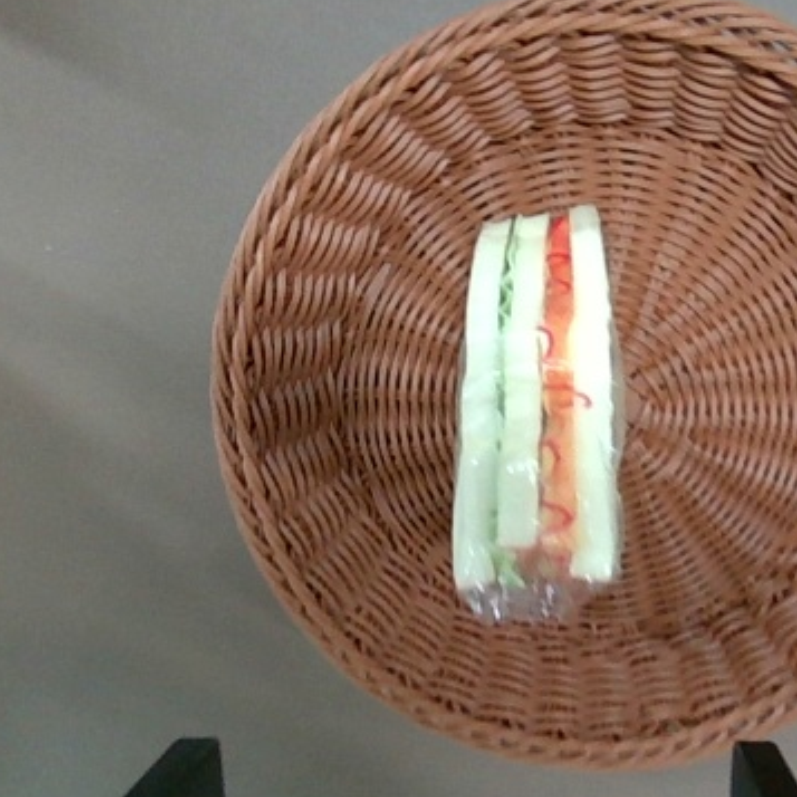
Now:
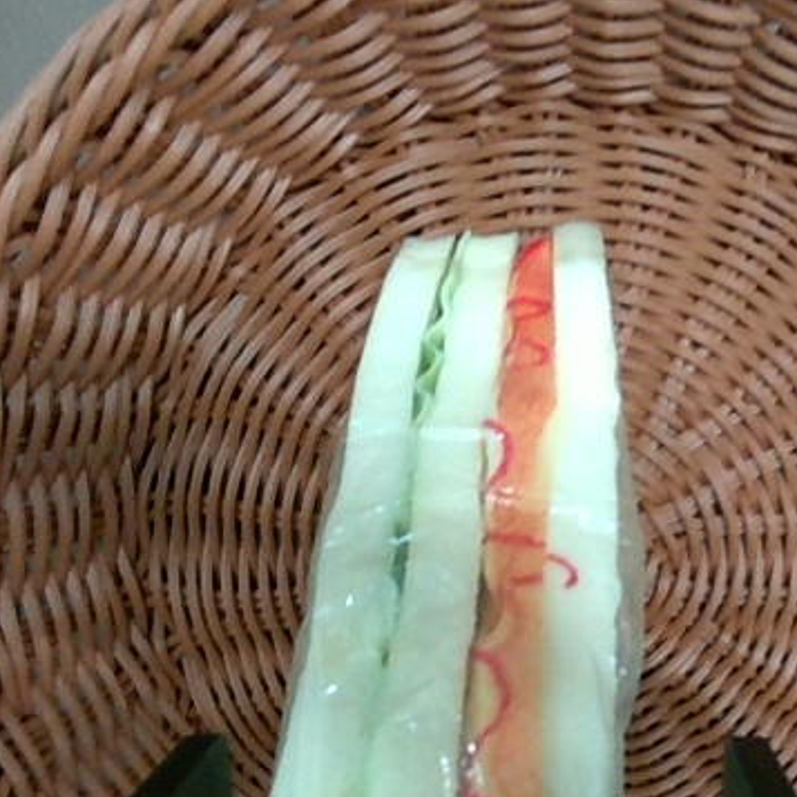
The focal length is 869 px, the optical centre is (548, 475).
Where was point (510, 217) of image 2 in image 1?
[543, 201]
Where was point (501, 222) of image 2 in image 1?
[538, 205]
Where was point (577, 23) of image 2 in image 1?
[573, 84]
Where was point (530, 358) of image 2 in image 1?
[560, 289]
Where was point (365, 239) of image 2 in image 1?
[458, 223]
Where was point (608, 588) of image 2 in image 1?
[606, 406]
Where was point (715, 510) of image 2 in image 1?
[683, 369]
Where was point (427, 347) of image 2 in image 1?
[503, 288]
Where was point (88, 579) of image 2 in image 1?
[317, 442]
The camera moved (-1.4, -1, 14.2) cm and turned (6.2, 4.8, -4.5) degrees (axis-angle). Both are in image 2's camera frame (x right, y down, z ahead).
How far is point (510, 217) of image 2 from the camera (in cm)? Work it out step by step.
Same point in image 1: (543, 201)
Lens distortion: small
Without the rotation = (543, 201) rotated by (-6.2, -4.8, 4.5) degrees = (489, 298)
Disparity in y = 298 - 217 = 81 px
Pixels from centre = 298 - 475 = -177 px
Depth = (focal length × move down - pixels from centre × move ahead) / disparity = (869 × (-1) - (-177) × 14.2) / 81 = (-869 - (-2513.4)) / 81 = 1644.4 / 81 = 20.3 cm
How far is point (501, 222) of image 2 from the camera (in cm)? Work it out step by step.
Same point in image 1: (538, 205)
Lens distortion: small
Without the rotation = (538, 205) rotated by (-6.2, -4.8, 4.5) degrees = (483, 302)
Disparity in y = 302 - 222 = 80 px
Pixels from centre = 302 - 475 = -173 px
Depth = (focal length × move down - pixels from centre × move ahead) / disparity = (869 × (-1) - (-173) × 14.2) / 80 = (-869 - (-2456.6)) / 80 = 1587.6 / 80 = 19.8 cm
